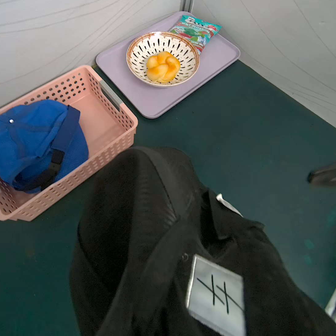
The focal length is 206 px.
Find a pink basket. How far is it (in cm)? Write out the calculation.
Position in the image: (113, 109)
Endpoints: (23, 95), (76, 186)
Size in pixels = √((76 − 23)² + (186 − 95)²) = 105 px
Real size ≈ 21.9 cm
Depth = focal length × real size ÷ size in pixels = 206 × 21.9 ÷ 105 = 43.0 cm
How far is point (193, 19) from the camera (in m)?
0.665
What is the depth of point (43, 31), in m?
0.459
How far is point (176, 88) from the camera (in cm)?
55.6
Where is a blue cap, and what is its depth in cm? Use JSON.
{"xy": [33, 140], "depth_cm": 41.5}
